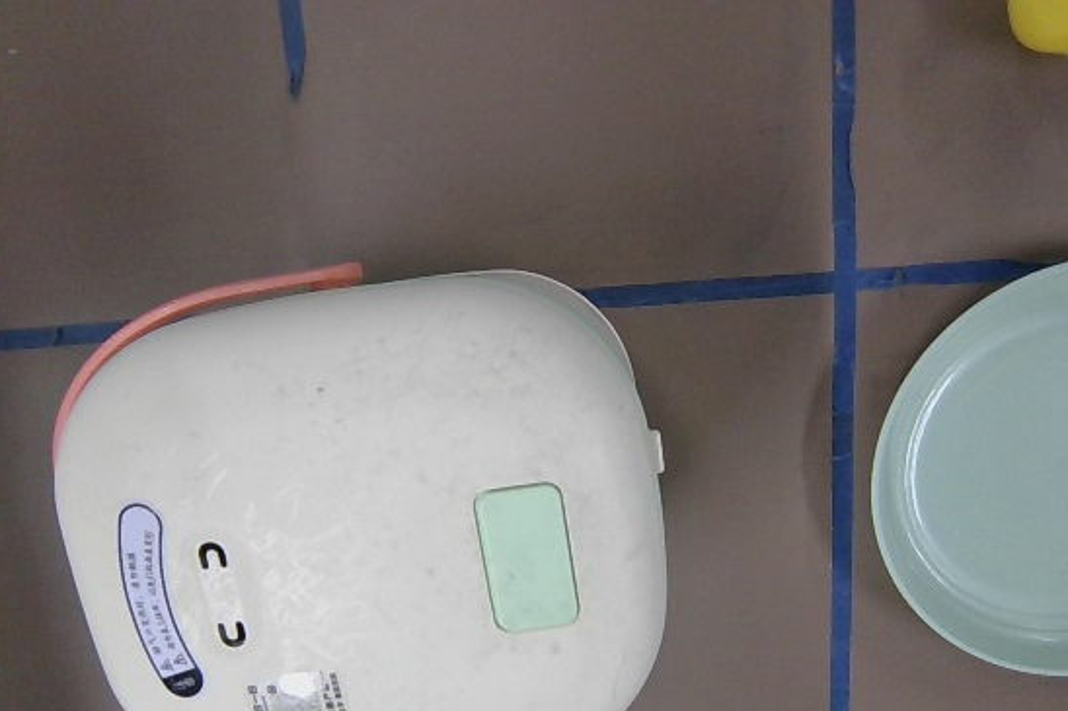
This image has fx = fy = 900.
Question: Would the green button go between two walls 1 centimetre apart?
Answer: no

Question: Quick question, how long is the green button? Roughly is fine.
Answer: approximately 4 centimetres

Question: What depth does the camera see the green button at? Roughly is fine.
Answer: approximately 26 centimetres

